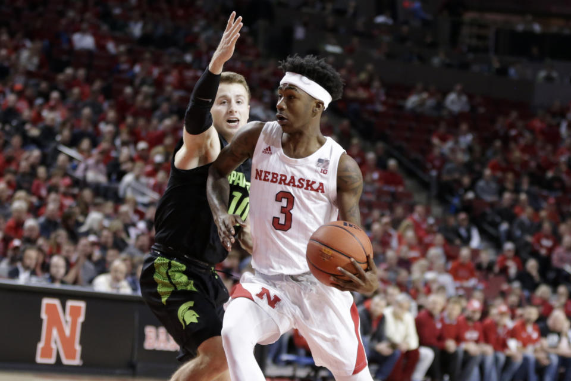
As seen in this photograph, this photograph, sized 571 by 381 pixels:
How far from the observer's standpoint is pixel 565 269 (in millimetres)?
14391

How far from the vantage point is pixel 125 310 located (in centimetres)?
823

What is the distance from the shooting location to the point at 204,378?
4379mm

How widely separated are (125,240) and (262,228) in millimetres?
6375

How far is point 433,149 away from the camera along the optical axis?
17375 millimetres

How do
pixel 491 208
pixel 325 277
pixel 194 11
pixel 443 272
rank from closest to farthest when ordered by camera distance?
pixel 325 277, pixel 443 272, pixel 491 208, pixel 194 11

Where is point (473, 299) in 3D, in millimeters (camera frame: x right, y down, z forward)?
(2825, 1634, 11484)

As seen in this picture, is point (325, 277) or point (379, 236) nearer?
point (325, 277)

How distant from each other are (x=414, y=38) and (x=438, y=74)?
7.47 feet

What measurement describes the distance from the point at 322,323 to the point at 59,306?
180 inches

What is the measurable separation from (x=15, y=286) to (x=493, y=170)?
476 inches

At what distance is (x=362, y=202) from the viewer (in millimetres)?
14141

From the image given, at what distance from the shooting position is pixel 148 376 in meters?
8.16

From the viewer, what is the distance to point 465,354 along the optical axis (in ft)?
33.7

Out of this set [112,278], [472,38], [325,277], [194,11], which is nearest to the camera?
[325,277]

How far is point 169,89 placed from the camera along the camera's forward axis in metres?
15.0

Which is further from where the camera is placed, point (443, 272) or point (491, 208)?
point (491, 208)

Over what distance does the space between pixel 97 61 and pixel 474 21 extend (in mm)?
13660

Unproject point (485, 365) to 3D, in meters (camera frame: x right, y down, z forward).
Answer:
(2.72, 2.39, 10.40)

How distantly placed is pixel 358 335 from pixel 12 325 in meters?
4.71

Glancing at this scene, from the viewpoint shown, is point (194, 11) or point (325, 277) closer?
point (325, 277)

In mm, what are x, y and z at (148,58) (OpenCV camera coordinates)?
(-2889, -2800, 16141)

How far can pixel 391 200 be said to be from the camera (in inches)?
581
